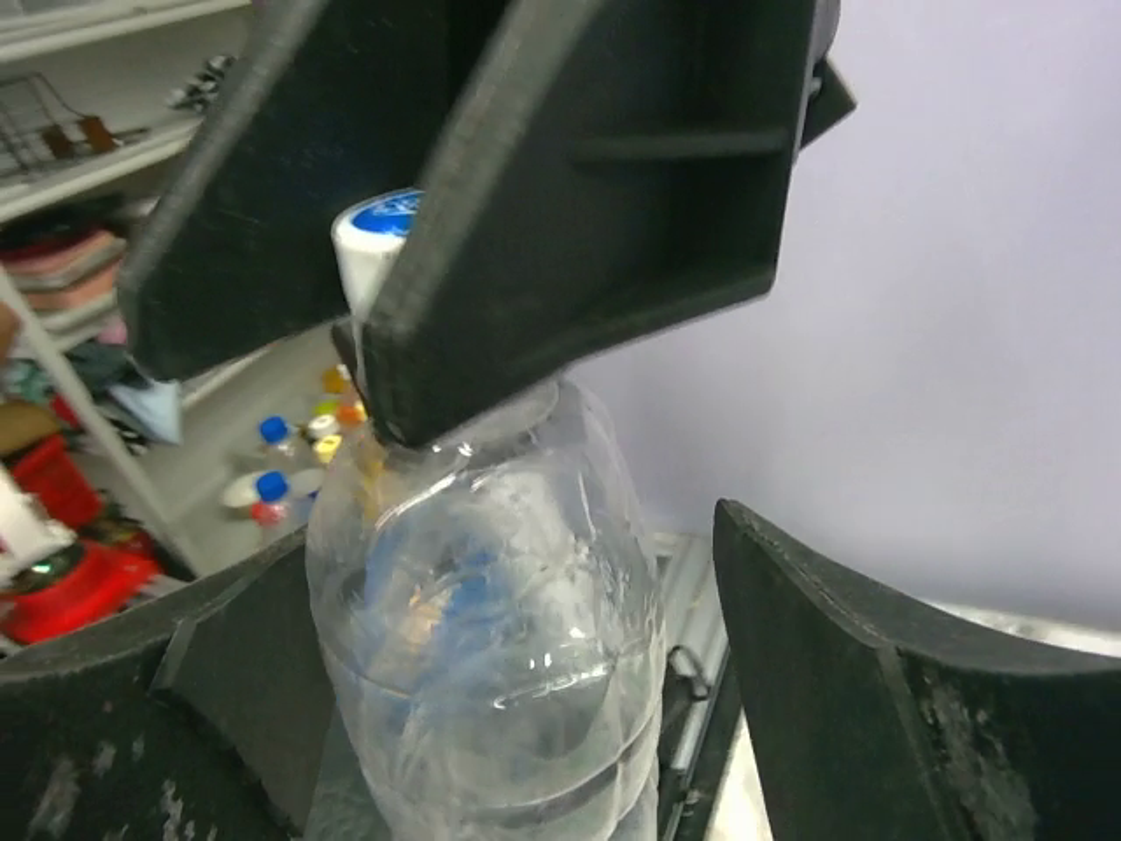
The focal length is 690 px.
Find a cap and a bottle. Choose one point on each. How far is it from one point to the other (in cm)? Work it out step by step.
Cap: pixel (270, 486), depth ≈ 69.7 cm
Bottle: pixel (484, 577), depth ≈ 9.8 cm
Difference across the image ≈ 29.2 cm
Depth difference = 69.7 - 9.8 = 59.9 cm
Distance = sqrt(difference across the image^2 + depth difference^2) = sqrt(29.2^2 + 59.9^2) = 66.6 cm
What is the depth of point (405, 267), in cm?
6.0
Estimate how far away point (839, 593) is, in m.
0.090
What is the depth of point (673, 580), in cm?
77.6
